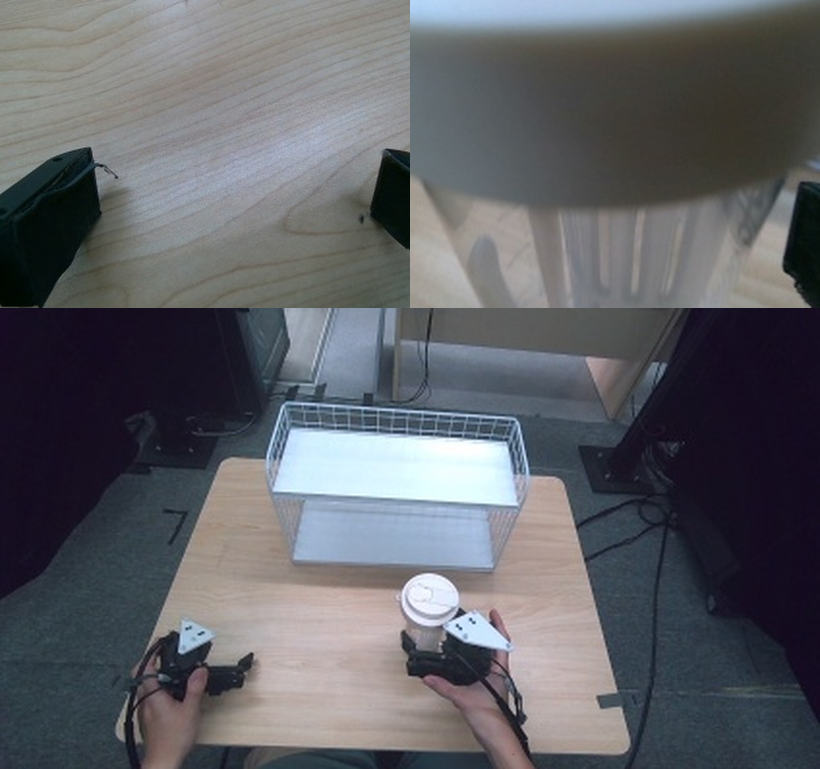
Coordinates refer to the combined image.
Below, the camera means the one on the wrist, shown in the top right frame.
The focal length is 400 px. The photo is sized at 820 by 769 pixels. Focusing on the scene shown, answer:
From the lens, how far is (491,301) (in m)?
0.194

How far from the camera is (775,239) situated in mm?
234

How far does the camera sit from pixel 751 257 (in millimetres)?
227

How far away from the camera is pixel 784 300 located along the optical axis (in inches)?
8.31

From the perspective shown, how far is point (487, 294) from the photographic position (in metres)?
0.196
